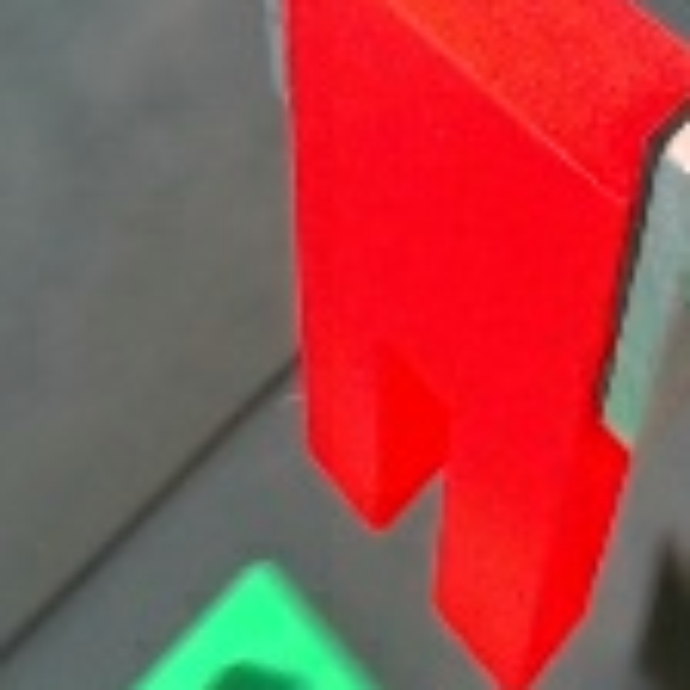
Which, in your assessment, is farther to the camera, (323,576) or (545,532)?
(323,576)

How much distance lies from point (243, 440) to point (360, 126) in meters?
0.353

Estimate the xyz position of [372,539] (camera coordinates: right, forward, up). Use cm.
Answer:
(1.4, 45.7, -6.9)

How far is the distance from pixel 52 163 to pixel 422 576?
223 mm

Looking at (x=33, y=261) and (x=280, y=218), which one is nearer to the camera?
(x=33, y=261)

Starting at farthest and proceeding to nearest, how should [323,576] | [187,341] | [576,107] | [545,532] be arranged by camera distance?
1. [187,341]
2. [323,576]
3. [545,532]
4. [576,107]

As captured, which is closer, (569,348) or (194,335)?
(569,348)

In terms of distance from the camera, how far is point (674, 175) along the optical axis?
0.348 ft

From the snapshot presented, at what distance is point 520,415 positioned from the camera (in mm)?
152

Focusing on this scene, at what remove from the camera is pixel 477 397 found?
15.8cm

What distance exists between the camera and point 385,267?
6.43 inches

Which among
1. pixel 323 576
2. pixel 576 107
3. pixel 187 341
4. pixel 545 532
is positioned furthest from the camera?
pixel 187 341

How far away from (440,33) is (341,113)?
1.12 inches

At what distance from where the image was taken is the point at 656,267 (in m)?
0.116

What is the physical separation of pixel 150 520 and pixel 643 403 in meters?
0.373

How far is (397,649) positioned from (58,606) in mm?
159

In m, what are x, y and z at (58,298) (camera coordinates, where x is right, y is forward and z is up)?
(-0.132, 0.457, 0.016)

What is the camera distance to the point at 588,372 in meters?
0.136

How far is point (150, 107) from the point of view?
48.0cm

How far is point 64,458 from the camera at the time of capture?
455 millimetres

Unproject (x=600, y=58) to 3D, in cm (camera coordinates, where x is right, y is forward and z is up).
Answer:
(3.4, 12.7, 2.8)

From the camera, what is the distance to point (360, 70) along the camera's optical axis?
0.144m

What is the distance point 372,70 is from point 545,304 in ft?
0.118
